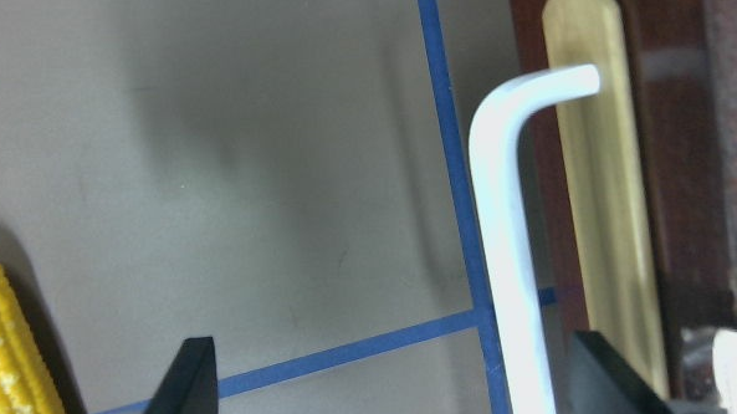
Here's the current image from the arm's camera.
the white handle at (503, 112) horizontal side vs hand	Right
